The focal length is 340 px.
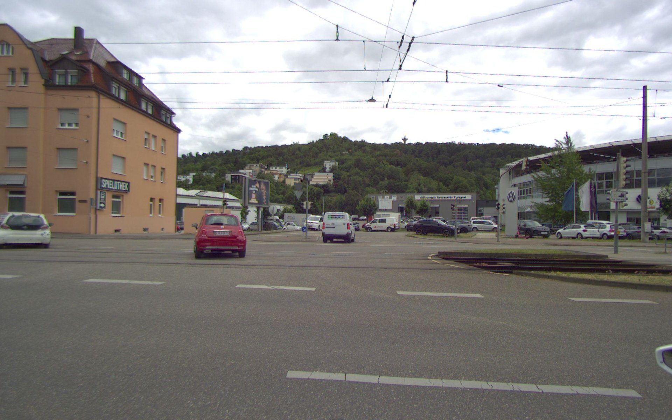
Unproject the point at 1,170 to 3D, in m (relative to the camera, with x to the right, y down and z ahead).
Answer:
(-27.50, -3.30, 28.14)

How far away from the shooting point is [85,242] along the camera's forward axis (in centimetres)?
1469

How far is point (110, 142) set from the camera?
3103 cm

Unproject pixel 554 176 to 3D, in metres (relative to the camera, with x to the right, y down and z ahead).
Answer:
(31.36, -5.06, 50.14)

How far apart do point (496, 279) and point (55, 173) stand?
34.3 metres

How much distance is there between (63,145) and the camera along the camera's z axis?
93.7 feet

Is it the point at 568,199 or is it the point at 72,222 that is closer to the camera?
the point at 72,222

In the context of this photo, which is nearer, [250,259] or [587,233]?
[250,259]

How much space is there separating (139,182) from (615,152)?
66029mm

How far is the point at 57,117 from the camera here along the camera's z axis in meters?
28.9

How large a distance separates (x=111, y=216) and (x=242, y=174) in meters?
12.1

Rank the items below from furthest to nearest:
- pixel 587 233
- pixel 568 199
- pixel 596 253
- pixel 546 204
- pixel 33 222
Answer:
pixel 546 204 → pixel 568 199 → pixel 587 233 → pixel 596 253 → pixel 33 222

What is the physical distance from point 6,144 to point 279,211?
116ft

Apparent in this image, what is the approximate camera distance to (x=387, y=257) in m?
11.0

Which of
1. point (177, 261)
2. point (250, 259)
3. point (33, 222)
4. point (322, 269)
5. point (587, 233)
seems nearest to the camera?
point (322, 269)

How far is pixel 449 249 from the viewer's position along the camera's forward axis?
1495cm

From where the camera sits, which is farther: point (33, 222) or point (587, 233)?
point (587, 233)

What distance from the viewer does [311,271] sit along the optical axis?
25.5 feet

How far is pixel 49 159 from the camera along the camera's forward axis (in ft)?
93.2

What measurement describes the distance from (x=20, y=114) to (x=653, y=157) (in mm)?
73047

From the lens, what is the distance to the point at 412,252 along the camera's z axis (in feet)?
42.8

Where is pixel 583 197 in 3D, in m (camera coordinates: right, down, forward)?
(33.36, -2.02, 46.91)

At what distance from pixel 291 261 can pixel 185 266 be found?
263cm
